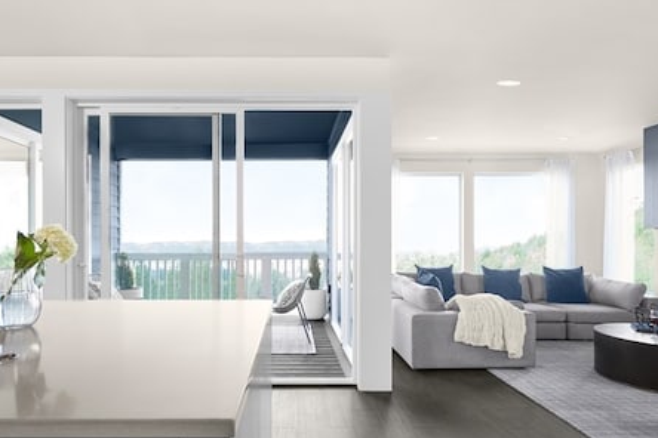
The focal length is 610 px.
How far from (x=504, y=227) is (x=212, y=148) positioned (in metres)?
5.40

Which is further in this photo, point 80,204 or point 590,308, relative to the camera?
point 590,308

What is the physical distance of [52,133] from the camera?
14.9ft

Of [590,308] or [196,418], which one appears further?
[590,308]

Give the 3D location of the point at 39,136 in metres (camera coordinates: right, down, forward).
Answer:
(-2.41, -0.68, 5.06)

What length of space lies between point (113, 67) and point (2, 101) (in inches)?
35.2

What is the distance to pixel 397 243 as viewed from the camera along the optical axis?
28.7 feet

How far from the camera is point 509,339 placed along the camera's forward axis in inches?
210

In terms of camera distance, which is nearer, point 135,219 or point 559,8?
point 559,8

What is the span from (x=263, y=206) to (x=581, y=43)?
5126 mm

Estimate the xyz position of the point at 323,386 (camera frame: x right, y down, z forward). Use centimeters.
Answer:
(-4, 133, 476)

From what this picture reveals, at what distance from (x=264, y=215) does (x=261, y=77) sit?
13.4ft

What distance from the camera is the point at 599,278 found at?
24.8 feet

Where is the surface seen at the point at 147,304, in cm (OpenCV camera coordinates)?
(-76, 36, 251)

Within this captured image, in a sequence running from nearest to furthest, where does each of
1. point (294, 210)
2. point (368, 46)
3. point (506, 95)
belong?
point (368, 46)
point (506, 95)
point (294, 210)

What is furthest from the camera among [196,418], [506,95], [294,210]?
[294,210]

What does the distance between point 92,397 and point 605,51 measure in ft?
14.3

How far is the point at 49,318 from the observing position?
2.08 metres

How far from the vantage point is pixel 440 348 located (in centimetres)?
535

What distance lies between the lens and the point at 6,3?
3565 mm

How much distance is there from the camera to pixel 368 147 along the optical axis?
4611 mm

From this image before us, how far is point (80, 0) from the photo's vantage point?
3.52 m

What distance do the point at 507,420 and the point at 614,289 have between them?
399 cm
